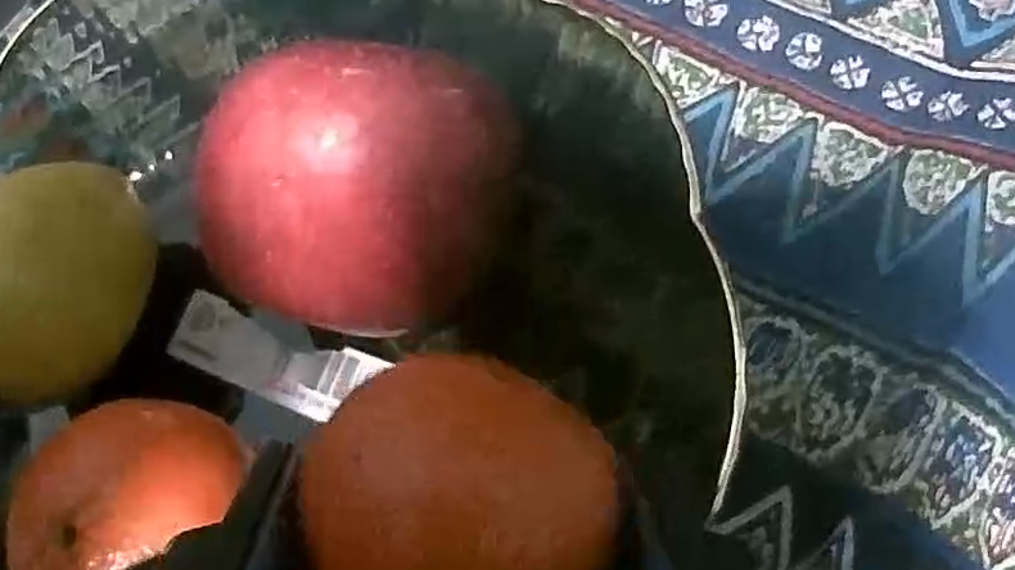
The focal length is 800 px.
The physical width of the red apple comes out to 2.7 inches.
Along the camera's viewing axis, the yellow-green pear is 6.7 inches out.
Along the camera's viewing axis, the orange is 5.5 inches out.
